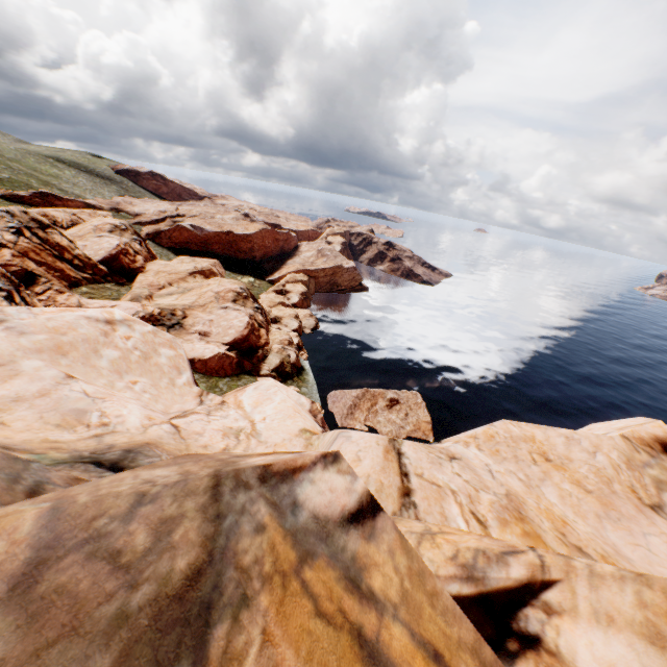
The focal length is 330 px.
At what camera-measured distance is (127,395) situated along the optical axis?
12.4 meters

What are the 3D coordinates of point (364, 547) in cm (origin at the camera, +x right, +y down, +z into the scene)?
(37, 260, 405)

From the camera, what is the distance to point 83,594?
9.18ft

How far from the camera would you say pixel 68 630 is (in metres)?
2.57

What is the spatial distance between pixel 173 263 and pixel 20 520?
64403mm

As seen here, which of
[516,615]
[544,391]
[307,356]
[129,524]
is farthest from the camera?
[544,391]

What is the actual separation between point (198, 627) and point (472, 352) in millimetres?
70447

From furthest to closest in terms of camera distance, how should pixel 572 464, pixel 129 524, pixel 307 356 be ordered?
pixel 307 356 > pixel 572 464 > pixel 129 524

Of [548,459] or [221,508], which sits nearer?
[221,508]

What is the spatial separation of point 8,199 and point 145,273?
29268mm

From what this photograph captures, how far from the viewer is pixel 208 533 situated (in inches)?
134

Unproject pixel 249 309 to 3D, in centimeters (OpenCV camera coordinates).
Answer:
(-1215, -355, 4828)

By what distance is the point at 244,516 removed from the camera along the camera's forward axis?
367 cm

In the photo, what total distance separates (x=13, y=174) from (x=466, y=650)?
96522mm

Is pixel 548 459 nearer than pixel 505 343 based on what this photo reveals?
Yes

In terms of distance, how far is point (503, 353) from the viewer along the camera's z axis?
69.2m

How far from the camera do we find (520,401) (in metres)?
53.3

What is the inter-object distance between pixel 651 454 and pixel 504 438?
239 inches

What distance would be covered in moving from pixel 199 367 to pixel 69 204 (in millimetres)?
52595

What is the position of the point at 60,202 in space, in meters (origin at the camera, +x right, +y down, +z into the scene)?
(-51.76, -24.84, 63.34)

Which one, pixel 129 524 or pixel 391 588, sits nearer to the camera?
pixel 129 524

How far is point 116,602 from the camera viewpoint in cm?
276

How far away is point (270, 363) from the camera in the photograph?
4484 centimetres
